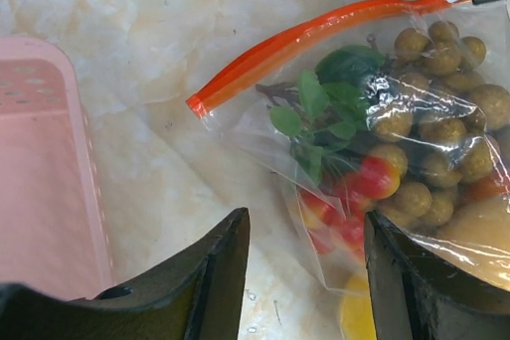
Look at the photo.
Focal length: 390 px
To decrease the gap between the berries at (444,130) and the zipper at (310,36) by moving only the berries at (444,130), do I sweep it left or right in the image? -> Left.
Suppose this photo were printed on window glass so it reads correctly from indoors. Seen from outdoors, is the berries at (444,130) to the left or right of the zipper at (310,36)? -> Left.
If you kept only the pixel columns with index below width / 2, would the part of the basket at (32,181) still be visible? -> Yes.
